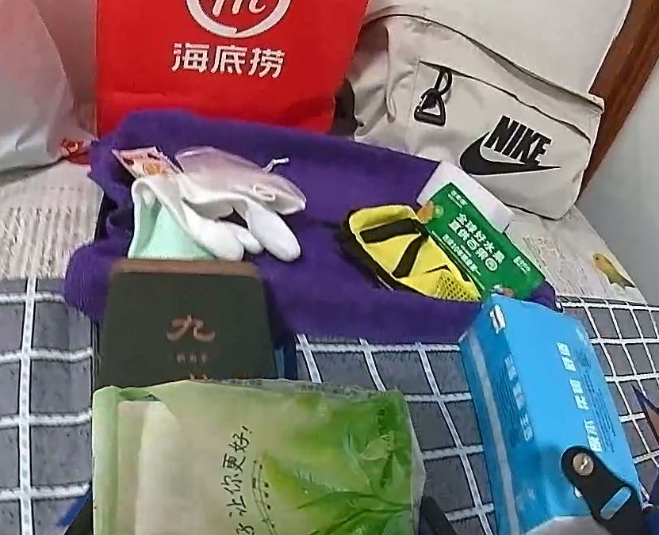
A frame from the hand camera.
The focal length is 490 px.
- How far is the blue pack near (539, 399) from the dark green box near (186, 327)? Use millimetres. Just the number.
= 199
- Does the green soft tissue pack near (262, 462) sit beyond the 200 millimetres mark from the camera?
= No.
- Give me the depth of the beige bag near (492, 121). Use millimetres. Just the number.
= 490
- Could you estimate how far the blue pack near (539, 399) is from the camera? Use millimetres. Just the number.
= 258
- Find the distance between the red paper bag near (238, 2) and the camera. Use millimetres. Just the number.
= 365
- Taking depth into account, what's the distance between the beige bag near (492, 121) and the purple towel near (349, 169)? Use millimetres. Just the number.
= 170
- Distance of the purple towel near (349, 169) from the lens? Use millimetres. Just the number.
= 468
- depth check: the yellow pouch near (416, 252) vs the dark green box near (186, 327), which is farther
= yellow pouch
